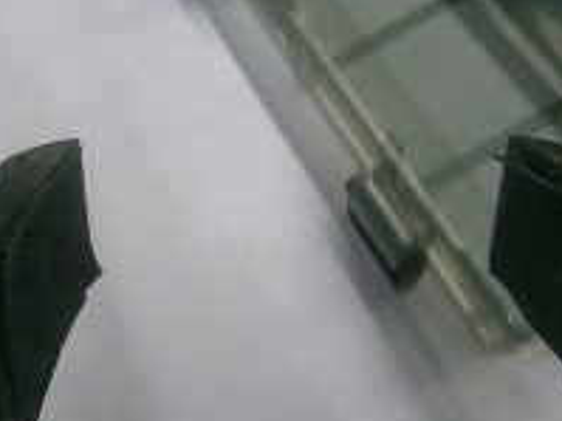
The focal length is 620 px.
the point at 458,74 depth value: 18.4 centimeters
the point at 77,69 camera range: 20.3 centimeters
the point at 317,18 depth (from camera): 19.7 centimeters
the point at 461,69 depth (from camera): 18.4 centimeters
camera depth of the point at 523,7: 18.4 centimeters
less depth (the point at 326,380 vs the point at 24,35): The point at 326,380
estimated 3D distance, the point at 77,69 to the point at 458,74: 12.3 centimeters
